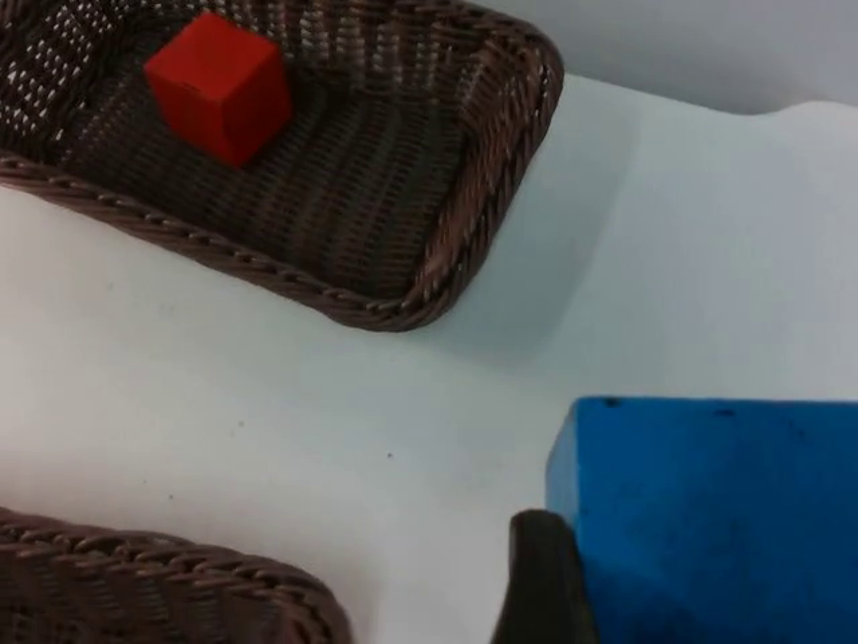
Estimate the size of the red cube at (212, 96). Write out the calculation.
Physical size: about 7.4 cm
Opposite edges: (176, 133), (269, 40)
Size in pixels = sqrt((269 - 176)^2 + (133 - 40)^2) = 132 px
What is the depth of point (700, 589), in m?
0.098
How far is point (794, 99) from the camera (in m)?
0.496
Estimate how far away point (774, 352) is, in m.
0.418
